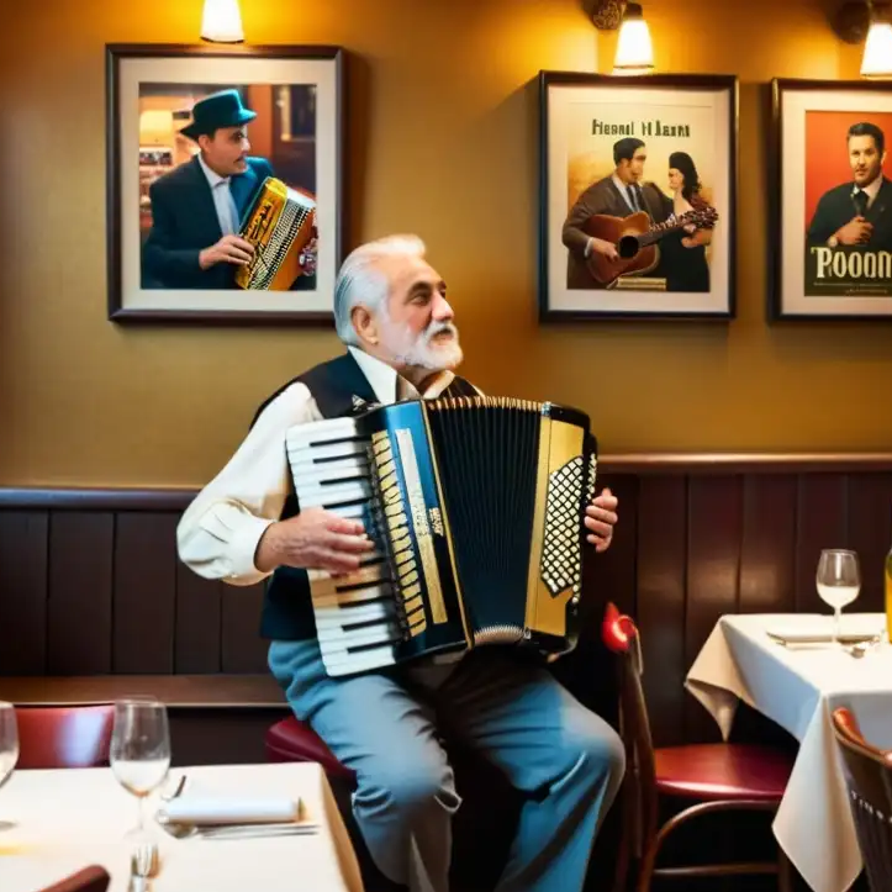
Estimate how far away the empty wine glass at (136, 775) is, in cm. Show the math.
Edge pixels: (140, 698), (140, 835)
Actual size ≈ 16.5 cm
Apparent size = 835 − 698 = 137 px
Focal length ≈ 1380 px
Distance = focal length × actual size ÷ apparent size = 1380 × 16.5 ÷ 137 = 166.2 cm
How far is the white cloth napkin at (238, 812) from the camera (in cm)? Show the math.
Edge pixels: (158, 812), (301, 806)
Actual size ≈ 18.3 cm
Apparent size = √((301 − 158)² + (812 − 806)²) = 143 px
Distance = focal length × actual size ÷ apparent size = 1380 × 18.3 ÷ 143 = 176.6 cm
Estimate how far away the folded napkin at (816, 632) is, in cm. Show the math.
Edge pixels: (765, 630), (883, 629)
Actual size ≈ 26.5 cm
Apparent size = √((883 − 765)² + (630 − 629)²) = 118 px
Distance = focal length × actual size ÷ apparent size = 1380 × 26.5 ÷ 118 = 309.9 cm
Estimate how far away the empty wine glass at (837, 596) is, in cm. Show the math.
Edge pixels: (838, 548), (838, 640)
Actual size ≈ 20.2 cm
Apparent size = 640 − 548 = 92 px
Distance = focal length × actual size ÷ apparent size = 1380 × 20.2 ÷ 92 = 303.0 cm
